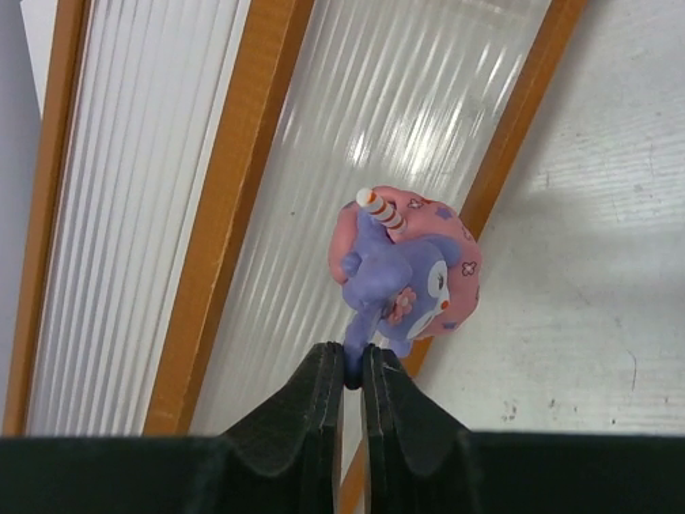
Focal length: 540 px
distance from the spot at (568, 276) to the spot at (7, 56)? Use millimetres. 626 millimeters.
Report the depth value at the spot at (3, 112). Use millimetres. 587 millimeters.
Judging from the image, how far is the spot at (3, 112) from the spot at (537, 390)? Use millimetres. 606 millimeters.
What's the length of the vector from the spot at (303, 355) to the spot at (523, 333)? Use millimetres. 164 millimeters.
